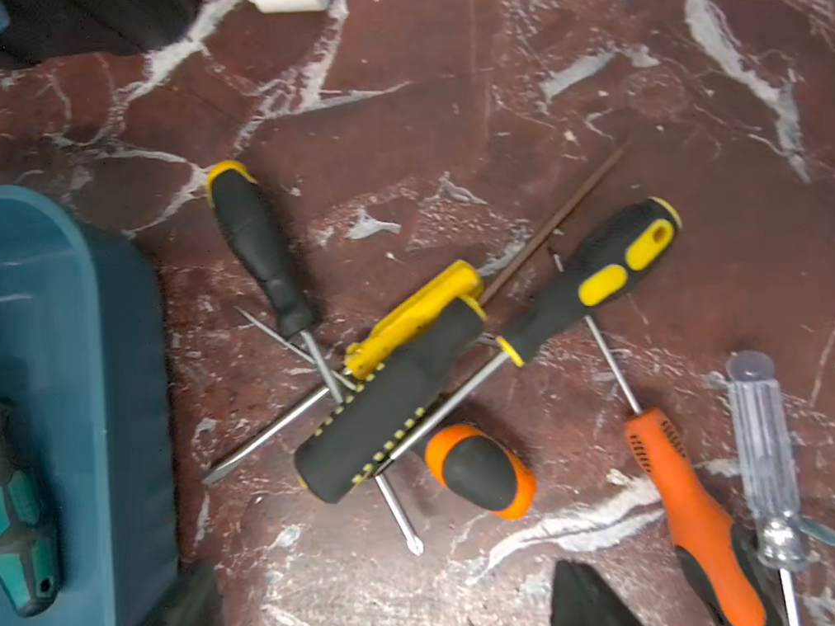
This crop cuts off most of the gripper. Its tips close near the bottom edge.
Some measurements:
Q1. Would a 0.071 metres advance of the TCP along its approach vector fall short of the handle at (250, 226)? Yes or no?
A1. Yes

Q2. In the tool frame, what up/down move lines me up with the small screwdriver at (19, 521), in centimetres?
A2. Down: 12.7 centimetres

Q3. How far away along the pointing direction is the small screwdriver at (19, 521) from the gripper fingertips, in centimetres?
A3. 12.3 centimetres

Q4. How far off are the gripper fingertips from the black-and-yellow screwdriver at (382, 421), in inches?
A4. 4.7 inches

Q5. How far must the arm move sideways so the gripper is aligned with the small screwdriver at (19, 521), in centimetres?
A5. Left: 17.3 centimetres

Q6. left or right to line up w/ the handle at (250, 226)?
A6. Left

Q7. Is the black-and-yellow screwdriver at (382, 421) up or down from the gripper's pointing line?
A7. Down

